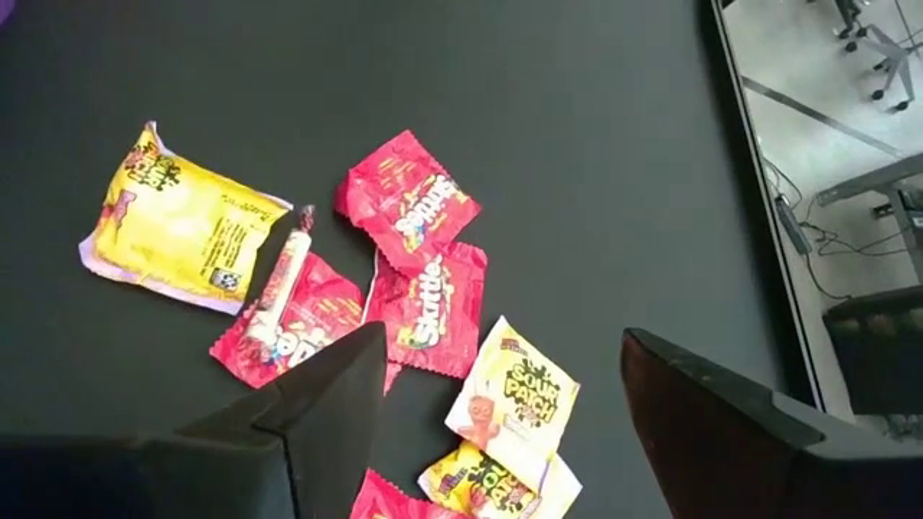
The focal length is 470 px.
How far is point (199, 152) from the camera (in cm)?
24.2
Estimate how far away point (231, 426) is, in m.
0.06
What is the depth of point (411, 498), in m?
0.24
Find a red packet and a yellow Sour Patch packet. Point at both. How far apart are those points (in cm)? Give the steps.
Red packet: at (424, 304), depth: about 26.6 cm
Yellow Sour Patch packet: at (183, 224), depth: about 21.6 cm
Gap across the image: about 11.5 cm
Depth gap = 26.6 - 21.6 = 5.0 cm
Distance = sqrt(gap across the image^2 + depth gap^2) = sqrt(11.5^2 + 5.0^2) = 12.5 cm
